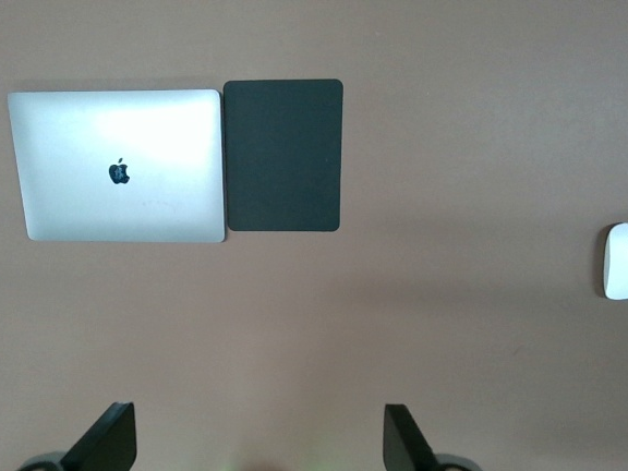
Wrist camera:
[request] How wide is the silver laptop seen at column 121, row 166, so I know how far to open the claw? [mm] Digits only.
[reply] 208
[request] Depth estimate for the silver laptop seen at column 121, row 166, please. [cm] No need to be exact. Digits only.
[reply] 60
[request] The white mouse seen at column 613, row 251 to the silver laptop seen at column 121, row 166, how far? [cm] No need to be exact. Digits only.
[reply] 70
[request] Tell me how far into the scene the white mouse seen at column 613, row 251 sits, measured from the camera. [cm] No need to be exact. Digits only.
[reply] 59
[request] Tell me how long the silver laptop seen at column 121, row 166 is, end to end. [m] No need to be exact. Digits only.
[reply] 0.30
